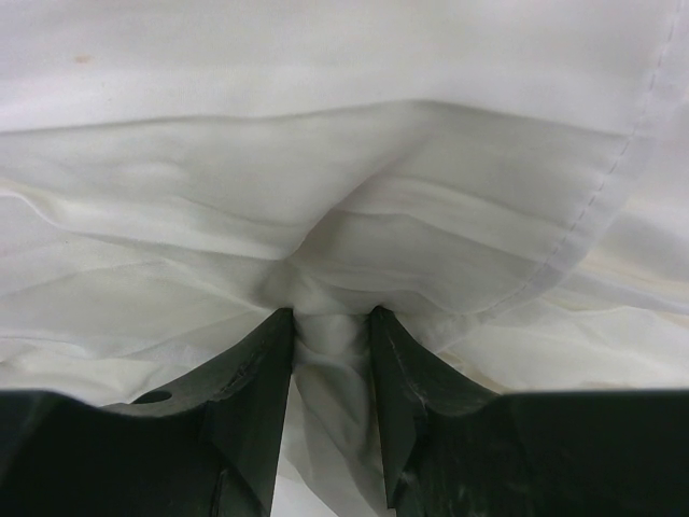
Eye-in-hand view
[request] Which is closest to the camera between the skirt located at <345, 194> and the spot at pixel <418, 369>?
[reply] The spot at pixel <418, 369>.
[request] Report the depth value at the spot at pixel <503, 224>. Give it in cm.
[reply] 13.4 centimetres.
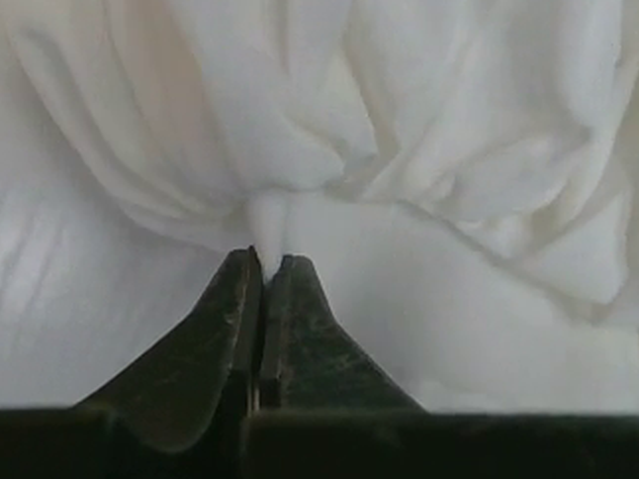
[request] Which is closest to the camera between the spot at pixel <66, 16> and the spot at pixel <380, 206>?
[reply] The spot at pixel <66, 16>.
[request] Report the depth value at the spot at pixel <357, 282>. Give it in cm.
[reply] 17.8 centimetres.
